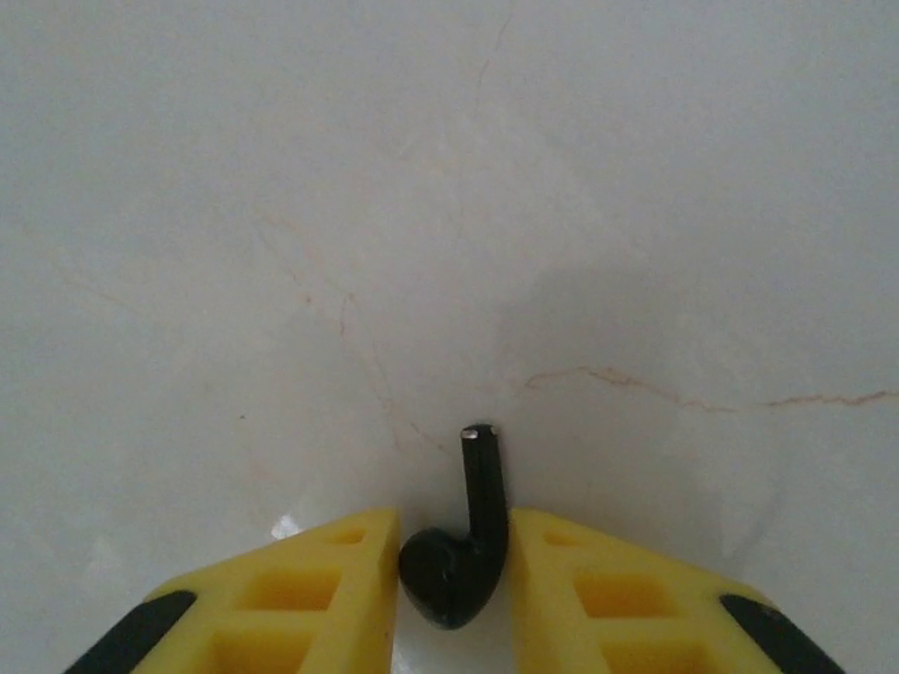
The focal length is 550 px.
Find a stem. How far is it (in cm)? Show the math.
Location: (483, 485)
Opposite edges: (479, 424), (491, 547)
Size in pixels = sqrt((491 - 479)**2 + (547 - 424)**2) = 124 px
Real size ~ 2.0 cm
Distance from the camera = focal length * real size / size in pixels = 550 * 2.0 / 124 = 8.9 cm
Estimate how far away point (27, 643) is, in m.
0.12
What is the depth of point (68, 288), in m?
0.11
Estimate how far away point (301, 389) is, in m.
0.10
